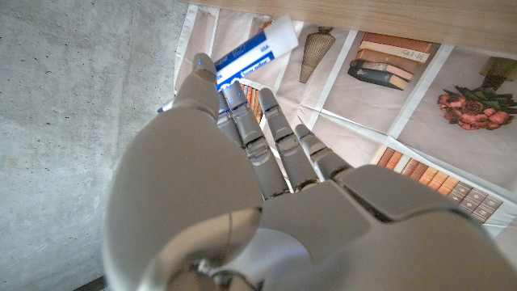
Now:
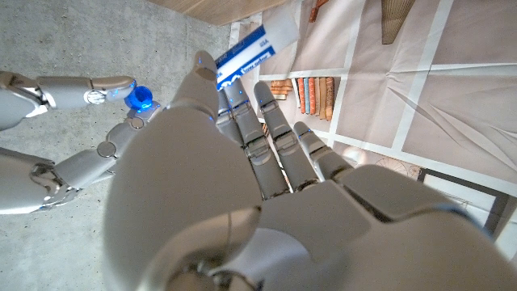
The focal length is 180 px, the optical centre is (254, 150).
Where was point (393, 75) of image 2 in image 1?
[301, 107]
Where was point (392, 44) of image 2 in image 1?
[304, 84]
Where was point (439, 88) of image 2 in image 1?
[323, 126]
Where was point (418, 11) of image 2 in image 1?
[322, 67]
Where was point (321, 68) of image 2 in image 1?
[259, 82]
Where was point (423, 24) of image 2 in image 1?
[323, 78]
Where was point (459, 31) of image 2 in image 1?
[338, 91]
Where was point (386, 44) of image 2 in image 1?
[301, 82]
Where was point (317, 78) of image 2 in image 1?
[254, 89]
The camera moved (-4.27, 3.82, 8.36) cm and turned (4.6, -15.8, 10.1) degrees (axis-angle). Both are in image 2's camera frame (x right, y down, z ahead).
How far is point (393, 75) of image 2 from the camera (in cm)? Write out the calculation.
Match in image 1: (301, 107)
Lens distortion: small, but non-square pixels can throw off triangulation
Depth ~ 37.6 cm
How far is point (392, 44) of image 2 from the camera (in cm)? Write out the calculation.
Match in image 1: (304, 84)
Lens distortion: small, but non-square pixels can throw off triangulation
Depth ~ 37.3 cm
